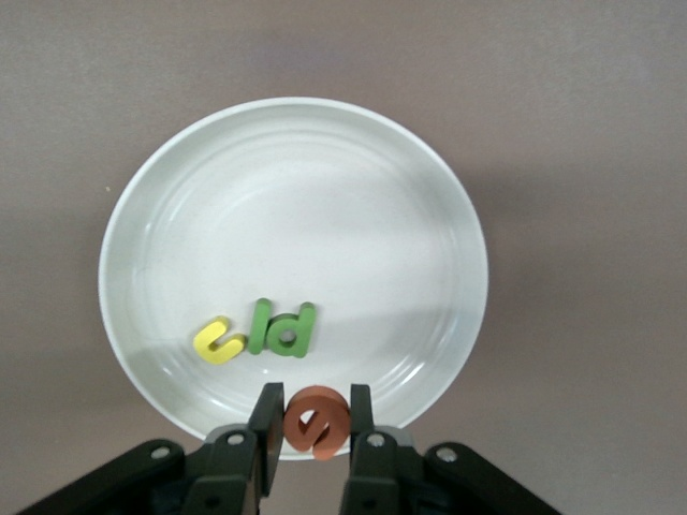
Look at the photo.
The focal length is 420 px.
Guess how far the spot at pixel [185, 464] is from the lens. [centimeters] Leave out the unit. 11.3
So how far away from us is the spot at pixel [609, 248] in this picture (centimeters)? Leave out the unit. 25.1
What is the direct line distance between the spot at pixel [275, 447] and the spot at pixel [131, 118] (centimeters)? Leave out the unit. 17.1
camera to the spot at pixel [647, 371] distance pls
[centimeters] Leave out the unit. 27.7
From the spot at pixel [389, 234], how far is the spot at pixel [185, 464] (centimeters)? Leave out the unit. 15.3
